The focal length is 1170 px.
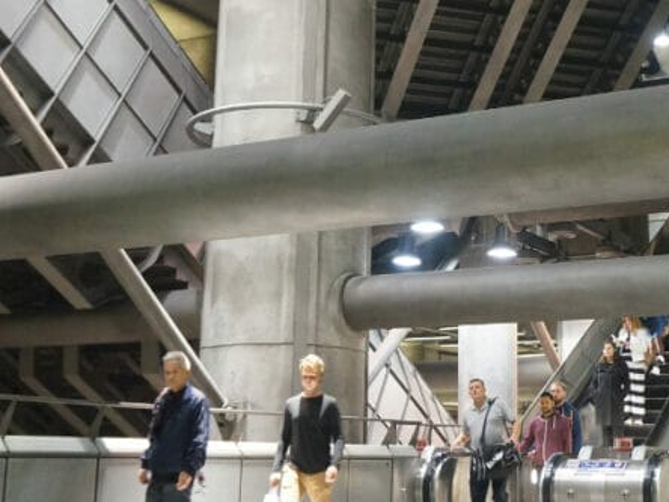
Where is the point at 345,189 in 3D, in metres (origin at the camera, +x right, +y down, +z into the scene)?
(0.08, -0.43, 8.16)

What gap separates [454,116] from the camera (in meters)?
7.81

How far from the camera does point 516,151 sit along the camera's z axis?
740 centimetres

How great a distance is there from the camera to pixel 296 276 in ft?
40.0

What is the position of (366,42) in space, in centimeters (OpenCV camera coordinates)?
(38, -243, 1356)

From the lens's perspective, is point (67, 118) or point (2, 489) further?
point (67, 118)

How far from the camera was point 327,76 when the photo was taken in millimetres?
12763

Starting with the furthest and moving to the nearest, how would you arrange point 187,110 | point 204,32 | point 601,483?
point 204,32, point 187,110, point 601,483

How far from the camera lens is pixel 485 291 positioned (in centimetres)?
1167

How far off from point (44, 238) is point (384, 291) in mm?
4166

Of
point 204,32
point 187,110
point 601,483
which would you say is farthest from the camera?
point 204,32

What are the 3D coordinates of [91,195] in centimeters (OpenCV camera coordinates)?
(-180, -42, 894)

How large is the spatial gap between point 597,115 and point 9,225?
4607 millimetres

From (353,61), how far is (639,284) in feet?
14.7

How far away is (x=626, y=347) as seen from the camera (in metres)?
17.1

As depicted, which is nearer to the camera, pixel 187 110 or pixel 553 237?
pixel 187 110

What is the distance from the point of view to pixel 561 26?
17.8 meters

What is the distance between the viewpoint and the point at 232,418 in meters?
11.7

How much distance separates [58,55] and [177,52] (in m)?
2.81

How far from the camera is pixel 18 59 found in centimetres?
1262

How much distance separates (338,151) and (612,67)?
1286cm

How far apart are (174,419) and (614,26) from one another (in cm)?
1302

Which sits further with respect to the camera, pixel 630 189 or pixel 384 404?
pixel 384 404
